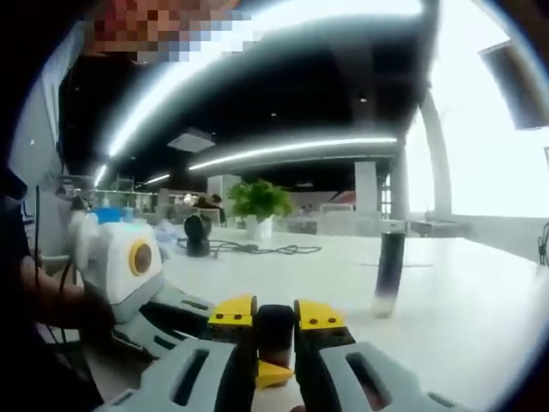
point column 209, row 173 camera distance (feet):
16
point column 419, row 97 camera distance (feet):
6
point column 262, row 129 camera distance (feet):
11
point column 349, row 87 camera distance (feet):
7
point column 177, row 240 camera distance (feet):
2
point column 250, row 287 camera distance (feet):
1
